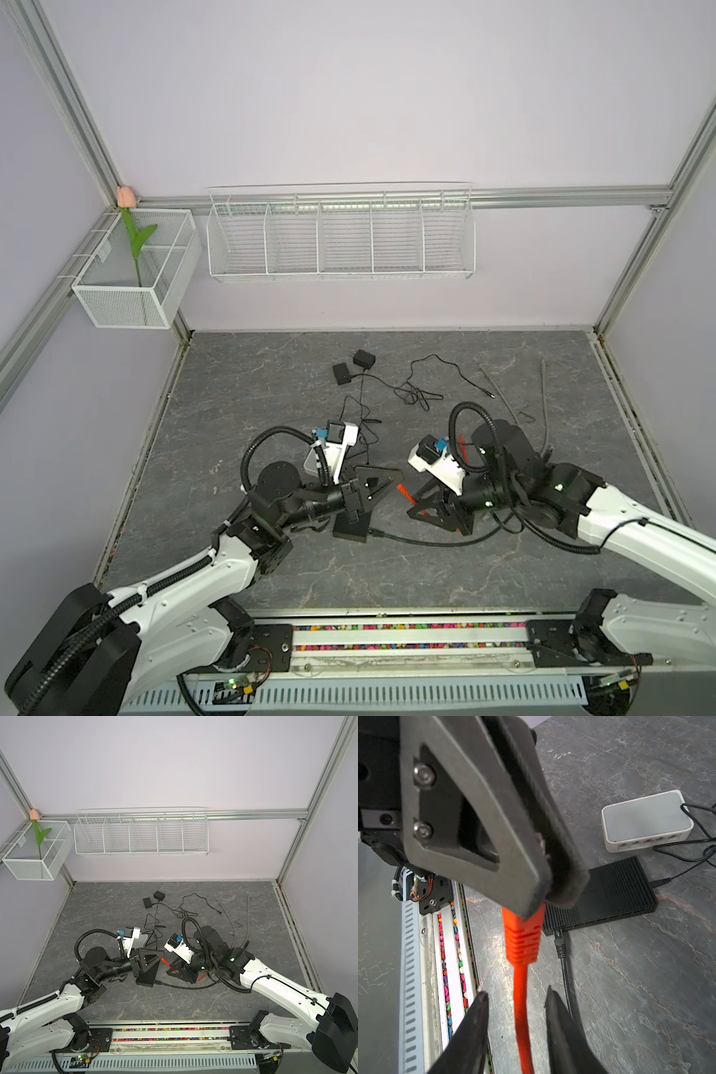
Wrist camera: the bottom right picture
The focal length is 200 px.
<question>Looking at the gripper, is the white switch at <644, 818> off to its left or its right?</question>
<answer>Right</answer>
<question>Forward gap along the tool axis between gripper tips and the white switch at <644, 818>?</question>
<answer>232 mm</answer>
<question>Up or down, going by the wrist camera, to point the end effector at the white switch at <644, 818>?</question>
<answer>Up</answer>
